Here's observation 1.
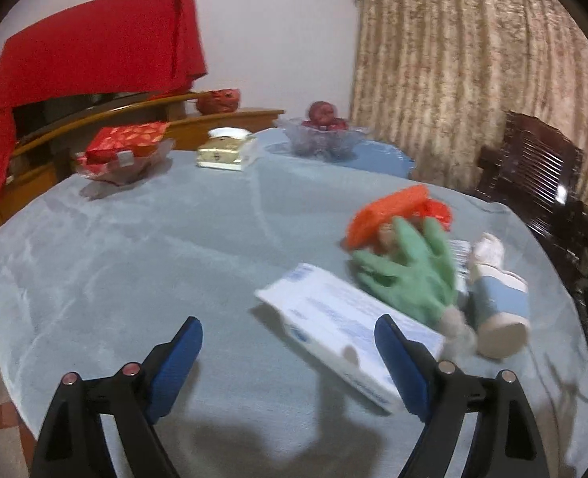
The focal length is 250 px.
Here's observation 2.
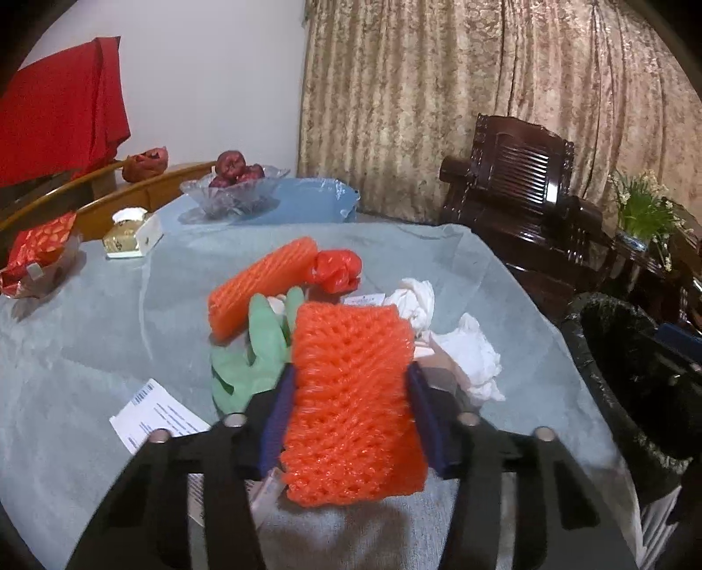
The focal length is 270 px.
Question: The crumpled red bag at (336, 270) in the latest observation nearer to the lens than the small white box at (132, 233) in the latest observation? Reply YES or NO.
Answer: YES

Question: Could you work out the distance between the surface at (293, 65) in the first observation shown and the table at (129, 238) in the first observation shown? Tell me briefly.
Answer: Estimated: 195.3 cm.

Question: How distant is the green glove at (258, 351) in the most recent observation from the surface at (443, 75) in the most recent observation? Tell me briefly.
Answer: I'd say 217.0 cm.

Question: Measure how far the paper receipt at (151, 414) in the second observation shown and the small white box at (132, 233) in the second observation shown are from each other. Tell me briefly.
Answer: Close to 39.9 cm.

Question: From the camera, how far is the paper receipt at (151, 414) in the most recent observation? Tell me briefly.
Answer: Maybe 13.2 cm.

